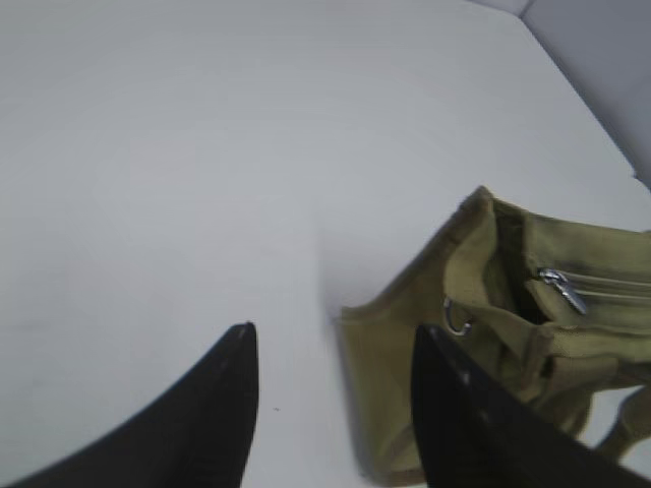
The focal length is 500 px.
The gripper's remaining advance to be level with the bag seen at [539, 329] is 11 centimetres.
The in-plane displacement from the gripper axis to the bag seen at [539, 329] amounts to 10 centimetres right and 6 centimetres down.
